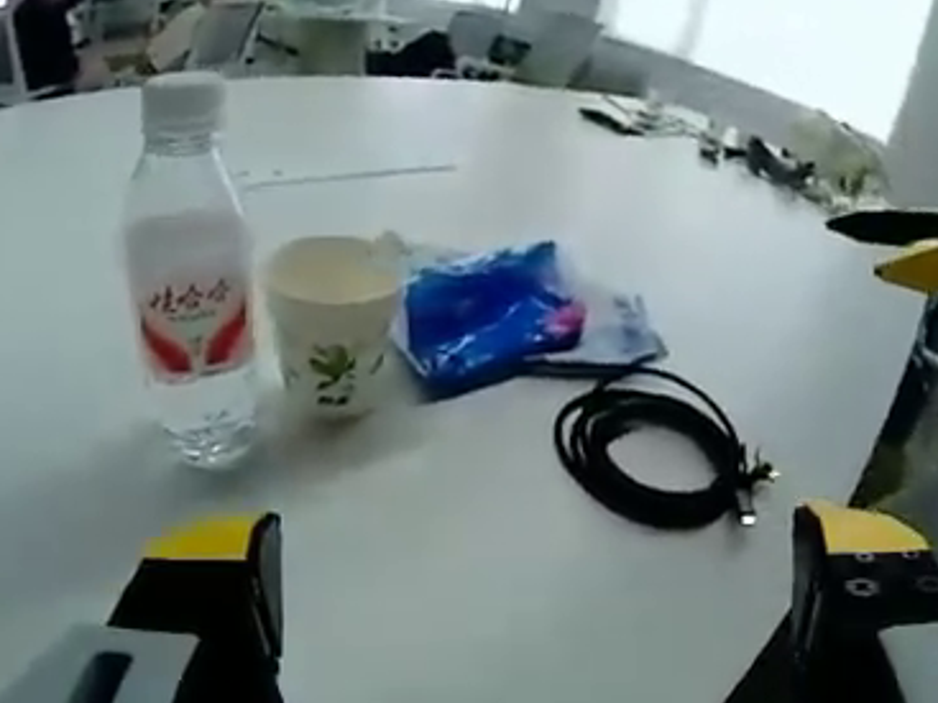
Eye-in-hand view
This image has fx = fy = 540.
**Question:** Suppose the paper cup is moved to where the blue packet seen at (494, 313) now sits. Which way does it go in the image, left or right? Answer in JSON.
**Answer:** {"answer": "right"}

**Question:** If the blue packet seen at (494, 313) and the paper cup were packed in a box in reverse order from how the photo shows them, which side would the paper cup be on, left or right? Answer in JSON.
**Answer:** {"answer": "right"}

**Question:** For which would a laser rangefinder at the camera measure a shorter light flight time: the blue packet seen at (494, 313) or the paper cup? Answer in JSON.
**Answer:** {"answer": "the paper cup"}

